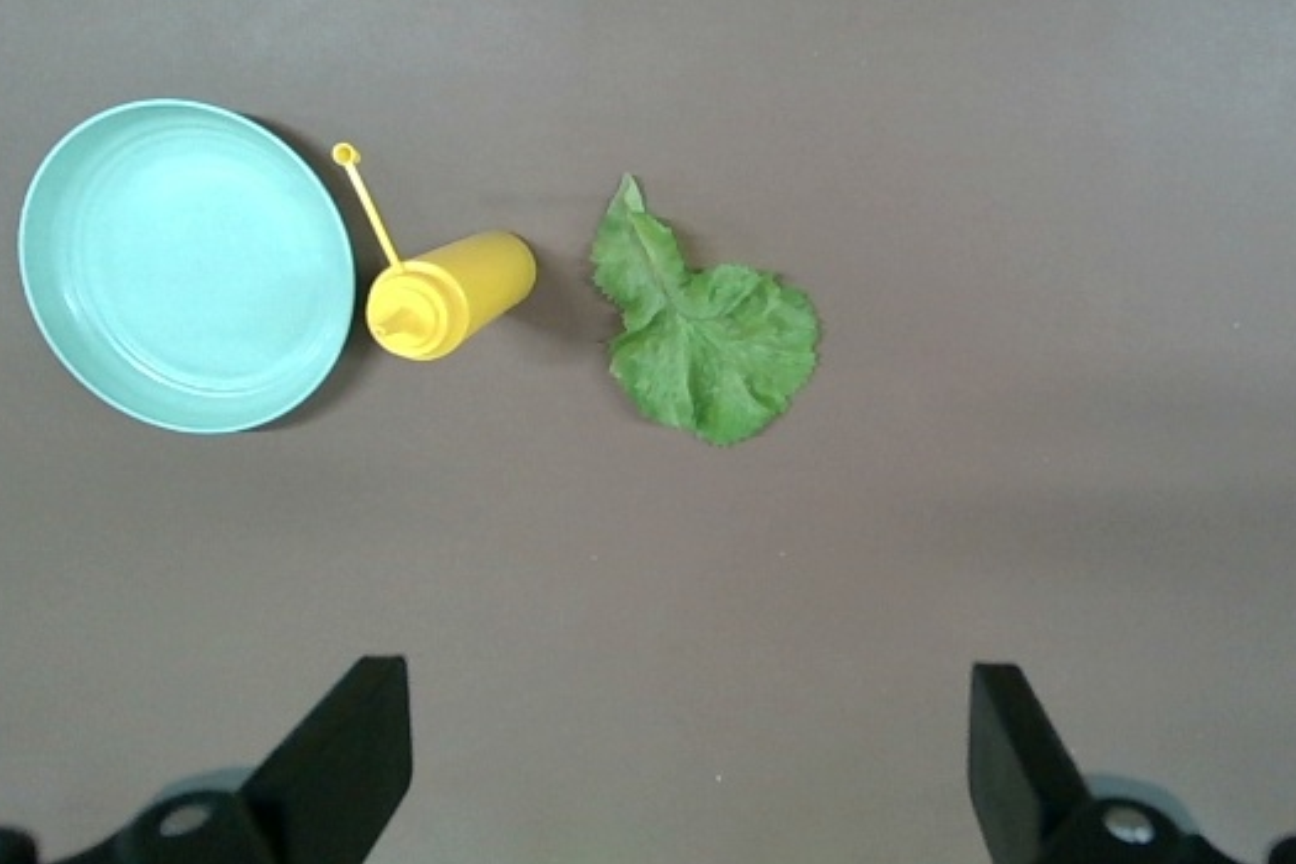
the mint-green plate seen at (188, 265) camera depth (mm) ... 578
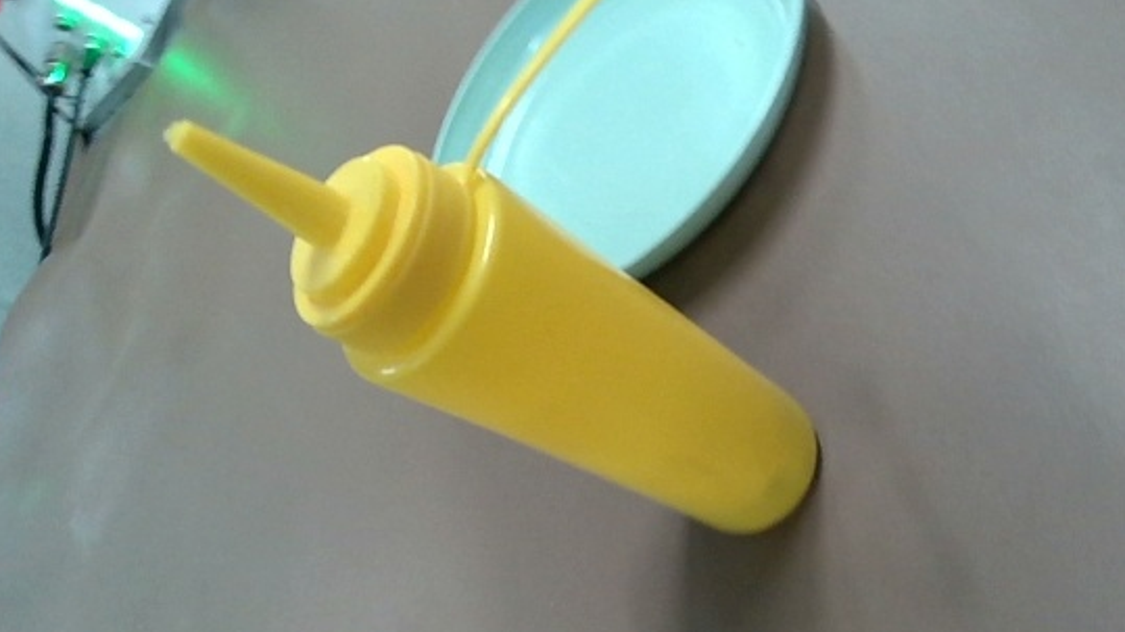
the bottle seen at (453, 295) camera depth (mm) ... 144
